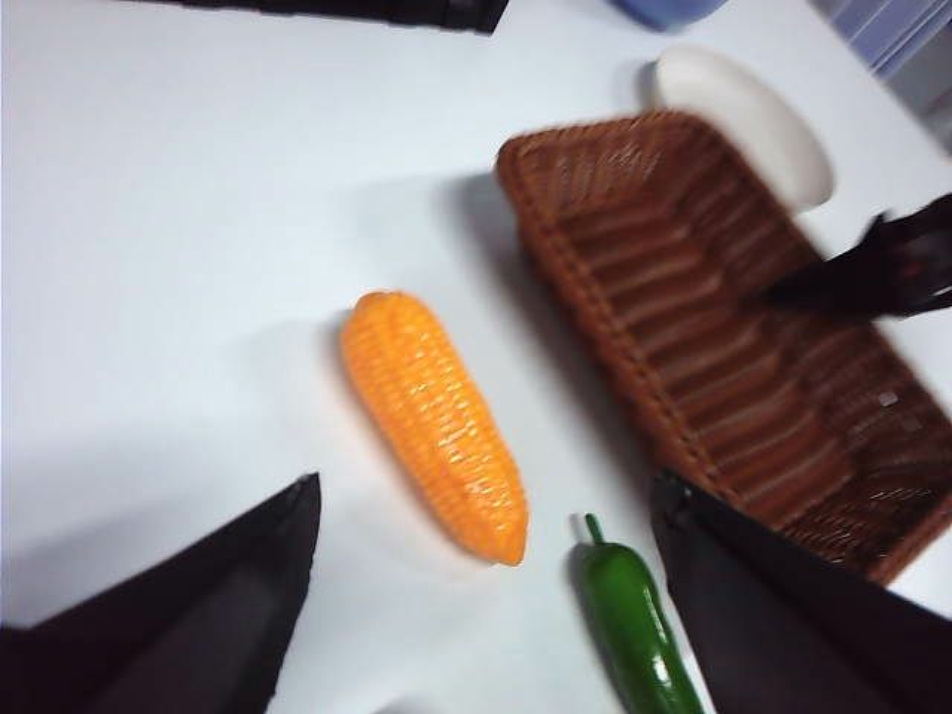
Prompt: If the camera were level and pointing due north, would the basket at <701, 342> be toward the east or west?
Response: east

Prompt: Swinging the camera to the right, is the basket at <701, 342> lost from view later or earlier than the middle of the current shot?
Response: later

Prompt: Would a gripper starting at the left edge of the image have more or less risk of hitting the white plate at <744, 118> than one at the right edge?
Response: less

